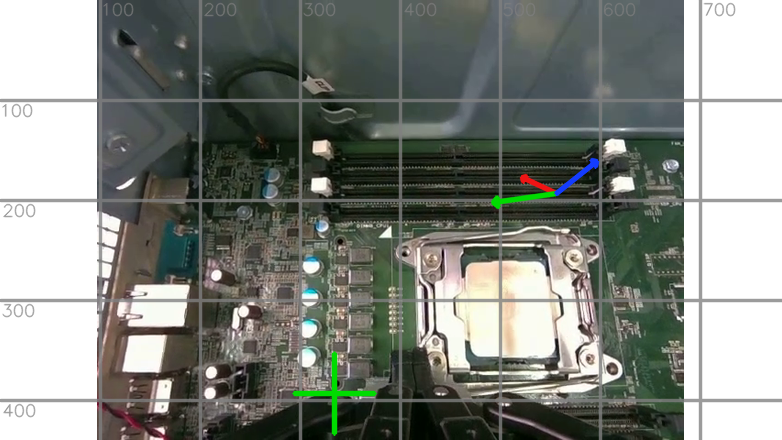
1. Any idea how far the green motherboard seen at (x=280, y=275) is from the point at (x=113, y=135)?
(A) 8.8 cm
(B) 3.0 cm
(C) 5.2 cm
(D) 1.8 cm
A
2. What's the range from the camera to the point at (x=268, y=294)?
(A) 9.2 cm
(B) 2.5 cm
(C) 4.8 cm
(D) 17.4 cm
D
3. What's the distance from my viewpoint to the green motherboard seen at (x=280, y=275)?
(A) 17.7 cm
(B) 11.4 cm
A
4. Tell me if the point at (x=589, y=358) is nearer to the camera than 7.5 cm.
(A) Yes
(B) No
B
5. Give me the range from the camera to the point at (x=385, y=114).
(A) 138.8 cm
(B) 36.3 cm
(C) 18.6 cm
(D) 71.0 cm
C
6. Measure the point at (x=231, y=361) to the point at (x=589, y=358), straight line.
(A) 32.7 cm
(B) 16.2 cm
B
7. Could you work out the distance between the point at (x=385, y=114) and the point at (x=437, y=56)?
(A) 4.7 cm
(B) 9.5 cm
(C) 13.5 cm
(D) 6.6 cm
A
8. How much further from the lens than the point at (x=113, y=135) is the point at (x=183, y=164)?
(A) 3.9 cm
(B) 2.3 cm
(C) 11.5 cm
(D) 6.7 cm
D
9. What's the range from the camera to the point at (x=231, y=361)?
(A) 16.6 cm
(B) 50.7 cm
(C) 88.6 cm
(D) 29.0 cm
A
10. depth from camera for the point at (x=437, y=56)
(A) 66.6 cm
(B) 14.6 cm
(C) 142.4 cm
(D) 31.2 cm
B
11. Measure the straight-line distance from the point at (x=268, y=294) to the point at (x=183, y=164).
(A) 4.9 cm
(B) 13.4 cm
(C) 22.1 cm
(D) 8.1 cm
D
